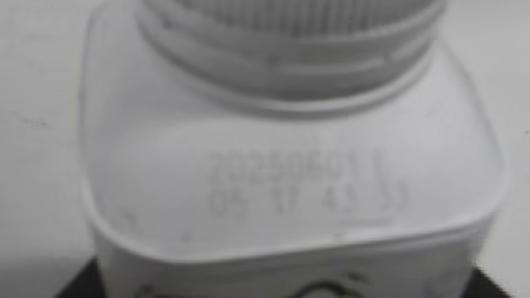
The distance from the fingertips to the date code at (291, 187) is 0.053 meters.
